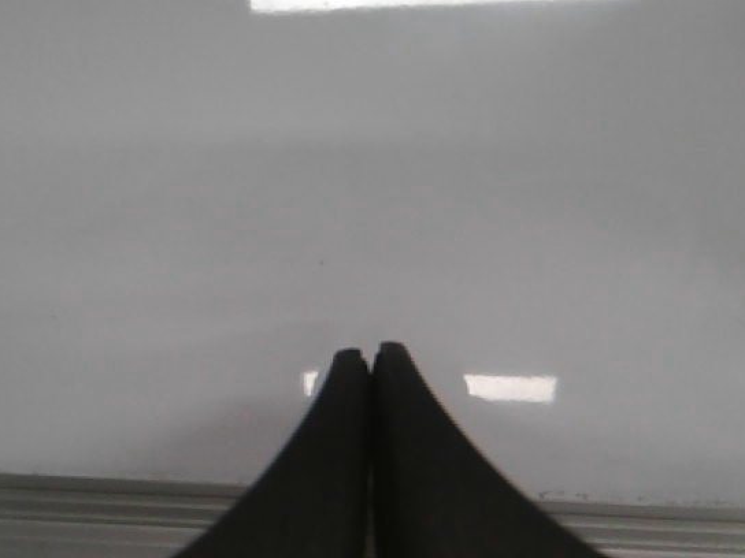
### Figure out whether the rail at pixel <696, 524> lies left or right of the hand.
right

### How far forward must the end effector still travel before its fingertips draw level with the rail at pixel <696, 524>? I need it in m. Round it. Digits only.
0.01

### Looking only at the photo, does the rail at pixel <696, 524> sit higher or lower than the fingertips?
lower

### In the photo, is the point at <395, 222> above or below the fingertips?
above

